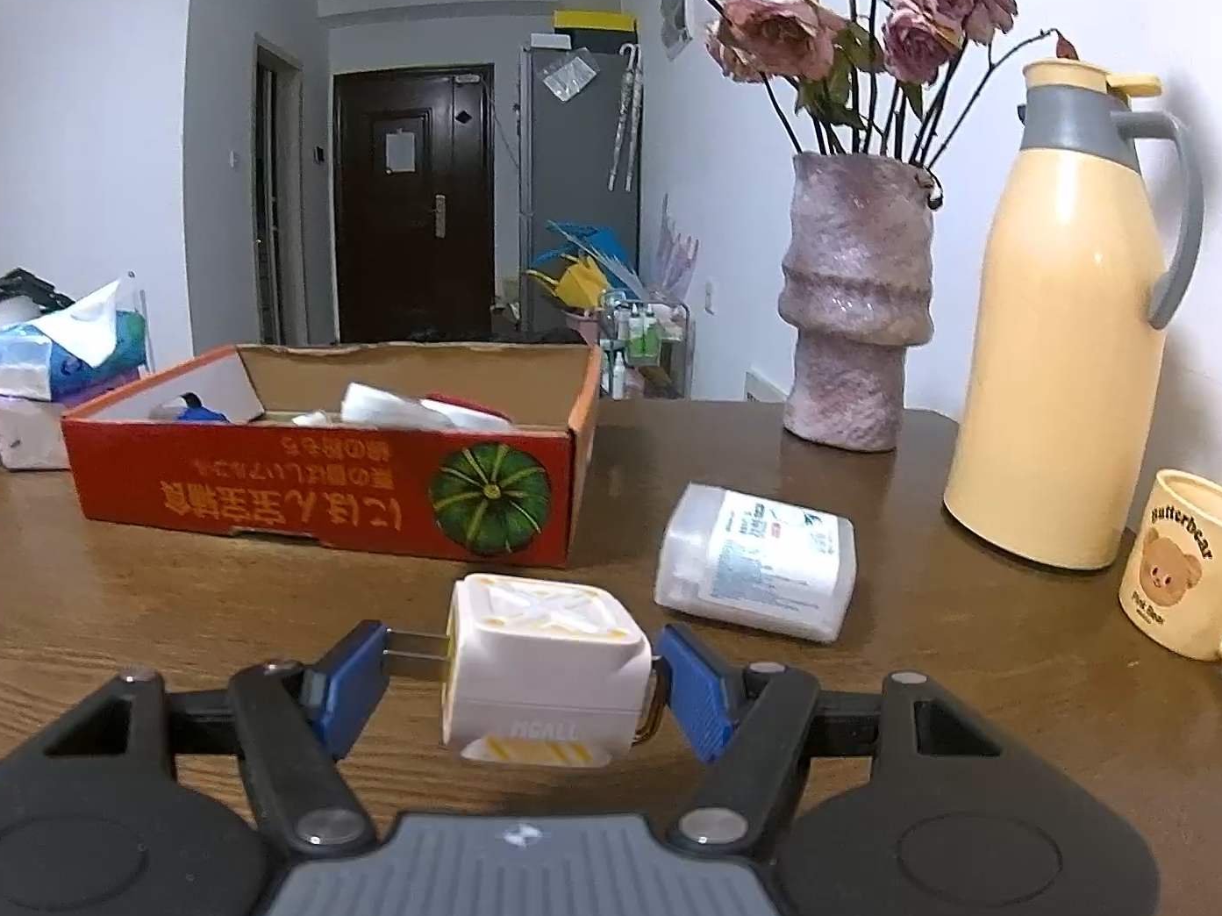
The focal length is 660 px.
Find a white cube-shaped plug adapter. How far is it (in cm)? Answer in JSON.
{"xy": [546, 669], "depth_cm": 11.8}
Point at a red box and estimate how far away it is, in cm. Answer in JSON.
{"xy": [322, 497], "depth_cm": 33.0}
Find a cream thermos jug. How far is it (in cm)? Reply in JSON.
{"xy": [1068, 339], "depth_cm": 27.0}
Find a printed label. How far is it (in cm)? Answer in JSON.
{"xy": [756, 563], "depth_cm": 25.7}
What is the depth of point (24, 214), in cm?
224.6
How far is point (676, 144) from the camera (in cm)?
208.1
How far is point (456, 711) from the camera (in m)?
0.117
